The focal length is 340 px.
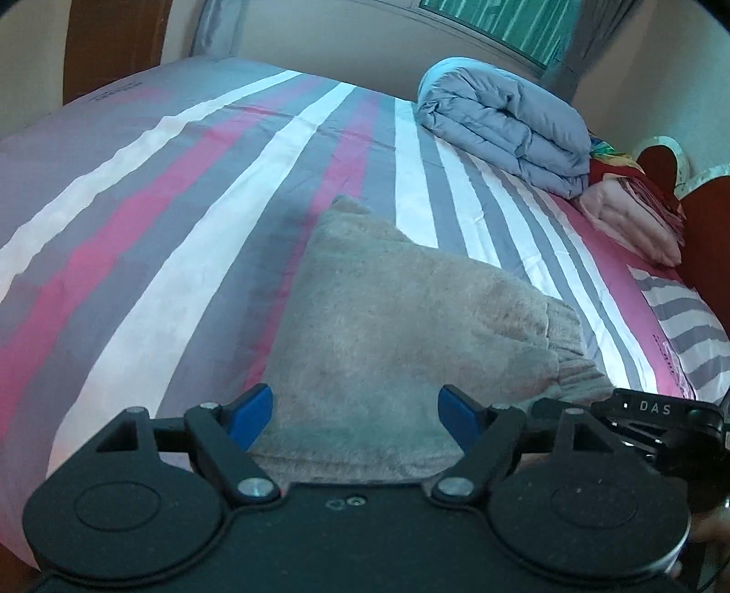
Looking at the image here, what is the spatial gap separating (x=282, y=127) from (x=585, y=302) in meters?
0.57

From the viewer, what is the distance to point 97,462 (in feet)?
0.18

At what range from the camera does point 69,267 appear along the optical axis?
197mm

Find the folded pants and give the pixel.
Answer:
(402, 319)

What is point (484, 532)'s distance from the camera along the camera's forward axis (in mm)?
47

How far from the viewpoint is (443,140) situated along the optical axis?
74.8 cm

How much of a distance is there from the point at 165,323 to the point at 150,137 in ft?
1.20

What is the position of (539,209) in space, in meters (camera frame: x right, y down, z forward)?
(0.400, -0.220, 0.632)

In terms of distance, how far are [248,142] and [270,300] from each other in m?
0.32

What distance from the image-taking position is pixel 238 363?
0.657 ft

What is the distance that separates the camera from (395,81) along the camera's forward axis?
1326 millimetres

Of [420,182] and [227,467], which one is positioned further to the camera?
[420,182]

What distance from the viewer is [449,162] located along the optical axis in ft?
2.04

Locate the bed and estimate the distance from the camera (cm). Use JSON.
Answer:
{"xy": [136, 205], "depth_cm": 27.3}

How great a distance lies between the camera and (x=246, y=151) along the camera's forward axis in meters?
0.41

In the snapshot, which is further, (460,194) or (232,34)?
(232,34)

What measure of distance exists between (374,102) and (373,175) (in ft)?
1.86

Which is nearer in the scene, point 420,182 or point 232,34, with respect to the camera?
point 420,182

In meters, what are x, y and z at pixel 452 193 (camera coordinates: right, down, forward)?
(0.157, -0.190, 0.508)
